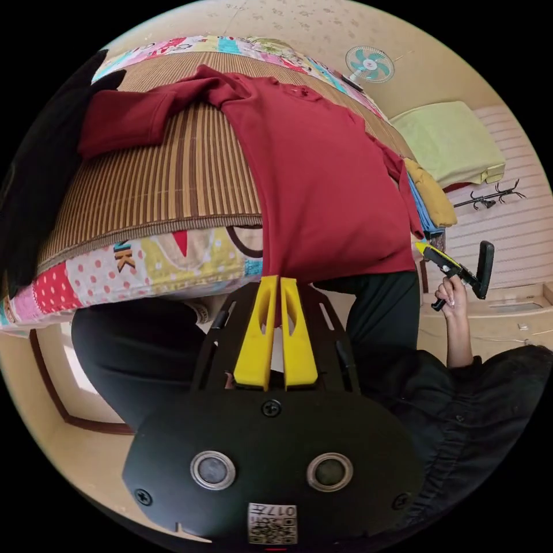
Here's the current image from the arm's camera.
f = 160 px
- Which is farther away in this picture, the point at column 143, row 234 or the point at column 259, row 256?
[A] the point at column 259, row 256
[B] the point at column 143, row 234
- A
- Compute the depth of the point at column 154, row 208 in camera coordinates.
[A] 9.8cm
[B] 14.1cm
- B
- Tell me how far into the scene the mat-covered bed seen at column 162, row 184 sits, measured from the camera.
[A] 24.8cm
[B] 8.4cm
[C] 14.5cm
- C
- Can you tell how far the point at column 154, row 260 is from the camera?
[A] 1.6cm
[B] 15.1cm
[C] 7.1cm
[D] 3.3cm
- B
